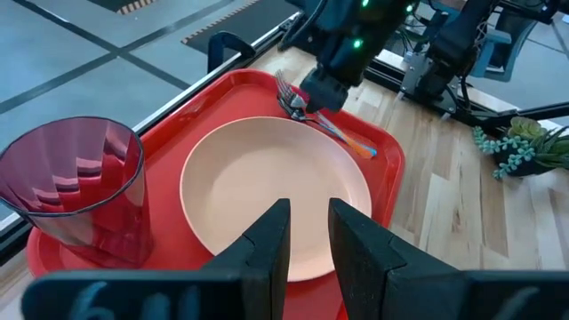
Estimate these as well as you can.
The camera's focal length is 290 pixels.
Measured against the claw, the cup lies left.
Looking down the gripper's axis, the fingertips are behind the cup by 133 millimetres.
